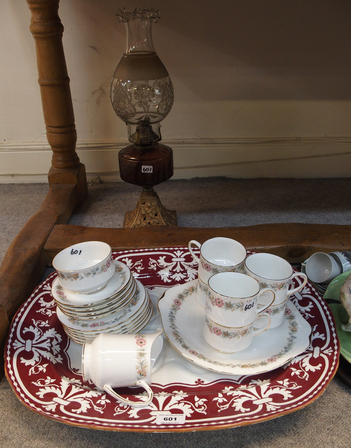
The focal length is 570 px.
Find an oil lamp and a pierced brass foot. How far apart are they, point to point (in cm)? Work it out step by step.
Oil lamp: pixel (143, 117), depth ~ 128.0 cm
Pierced brass foot: pixel (150, 212), depth ~ 136.5 cm
Offset across the image ~ 21.1 cm
Depth offset = 136.5 - 128.0 = 8.5 cm
Straight-line distance = sqrt(offset across the image**2 + depth offset**2) = sqrt(21.1**2 + 8.5**2) = 22.7 cm
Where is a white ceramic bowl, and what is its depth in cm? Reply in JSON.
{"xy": [84, 266], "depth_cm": 91.0}
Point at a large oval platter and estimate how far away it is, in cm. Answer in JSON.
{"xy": [173, 373], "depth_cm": 84.7}
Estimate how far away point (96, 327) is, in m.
0.86
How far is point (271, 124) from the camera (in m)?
1.66
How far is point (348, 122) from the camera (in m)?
1.66
